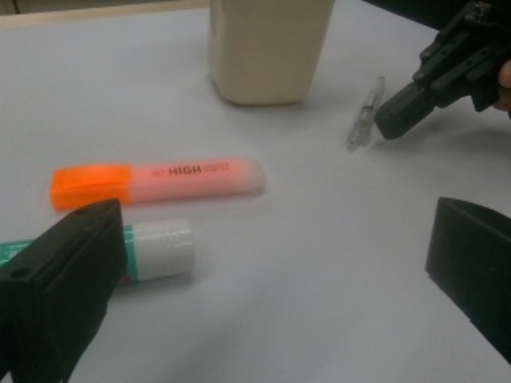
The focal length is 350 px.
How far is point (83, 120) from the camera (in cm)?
25.2
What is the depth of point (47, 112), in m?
0.252
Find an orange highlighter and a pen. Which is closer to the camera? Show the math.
Orange highlighter: at (87, 184), depth ≈ 18.8 cm
Pen: at (358, 134), depth ≈ 28.8 cm
Depths: 18.8 < 28.8
Answer: orange highlighter
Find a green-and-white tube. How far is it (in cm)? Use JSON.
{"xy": [158, 241], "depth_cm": 15.4}
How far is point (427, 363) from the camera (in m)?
0.156
